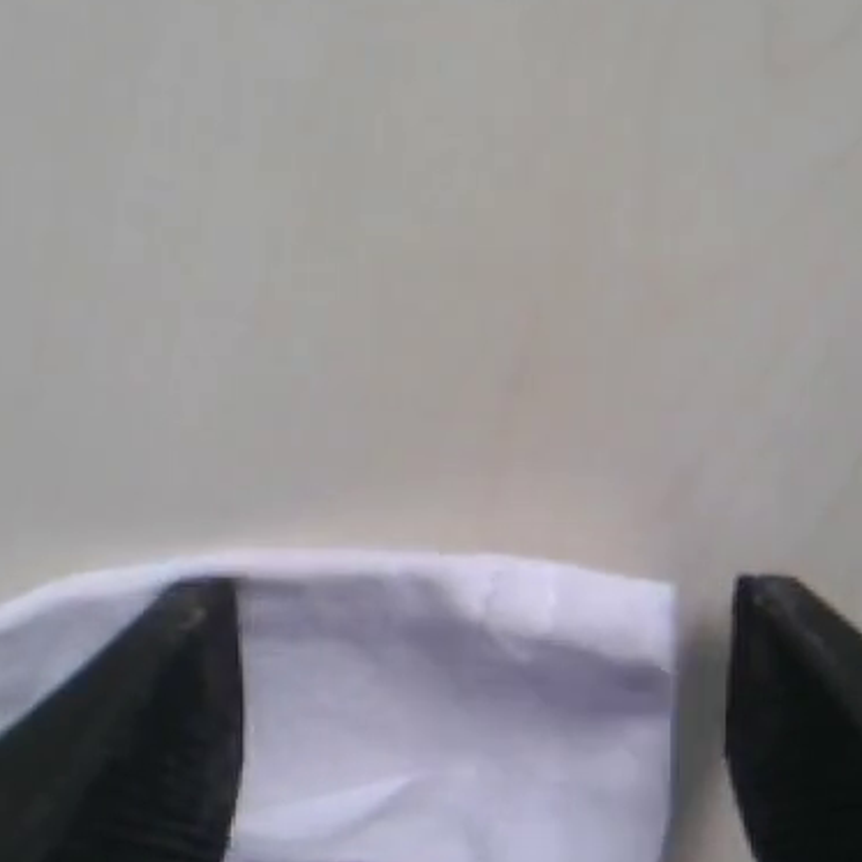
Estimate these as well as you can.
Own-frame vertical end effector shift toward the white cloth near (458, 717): down
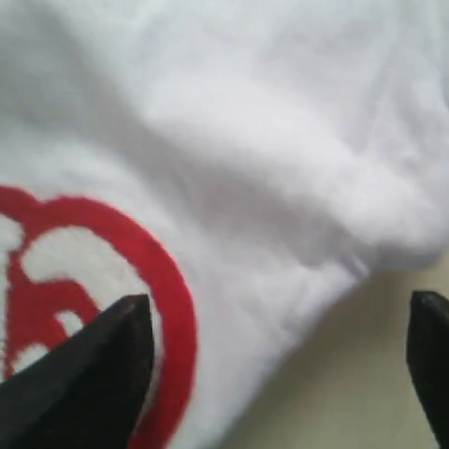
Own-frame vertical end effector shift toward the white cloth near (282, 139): up
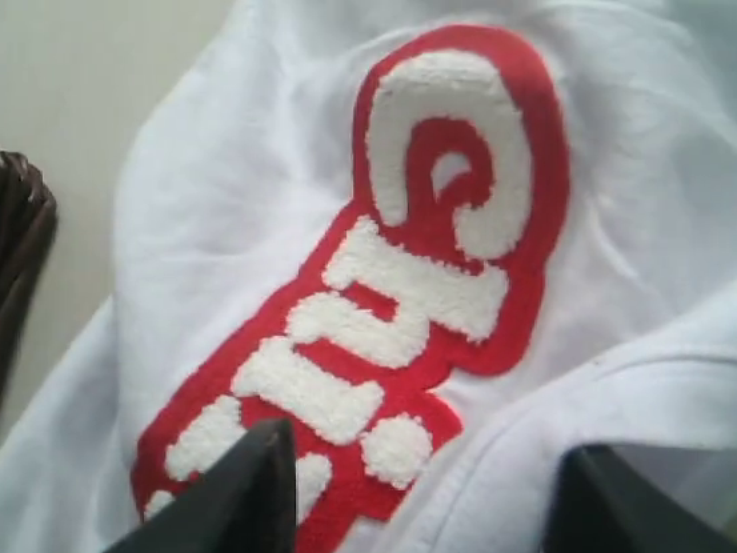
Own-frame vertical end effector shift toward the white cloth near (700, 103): up
